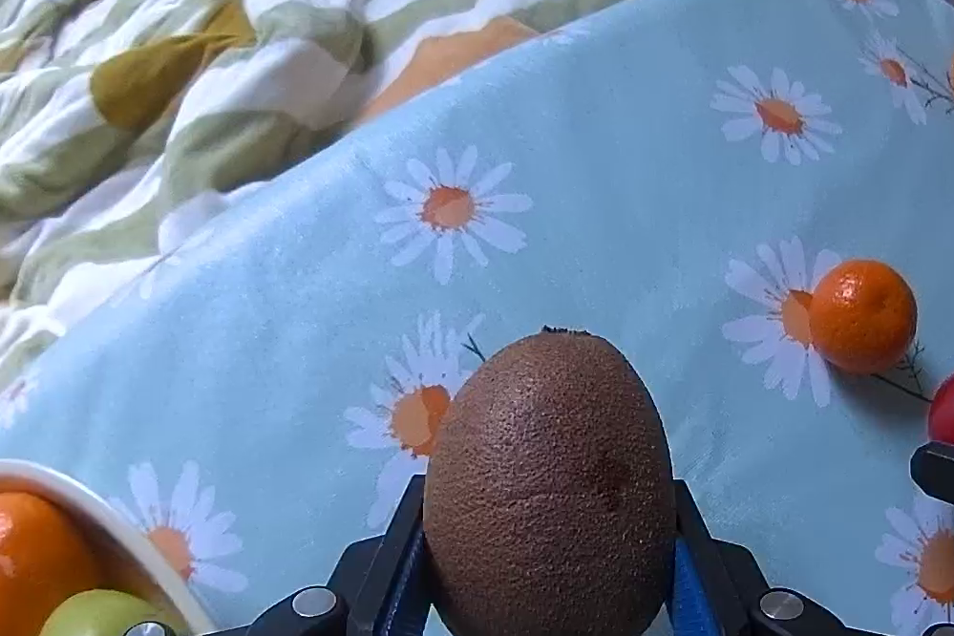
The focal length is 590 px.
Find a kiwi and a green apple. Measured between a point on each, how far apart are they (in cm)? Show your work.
Kiwi: at (551, 498), depth ~ 9.2 cm
Green apple: at (89, 623), depth ~ 8.8 cm
Gap across the image ~ 10.7 cm
Depth gap = 9.2 - 8.8 = 0.4 cm
Straight-line distance = sqrt(gap across the image**2 + depth gap**2) = sqrt(10.7**2 + 0.4**2) = 10.7 cm
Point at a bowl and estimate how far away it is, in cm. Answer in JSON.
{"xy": [132, 566], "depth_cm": 12.8}
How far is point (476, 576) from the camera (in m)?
0.09
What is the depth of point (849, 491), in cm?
17.0
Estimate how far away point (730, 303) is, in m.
0.19
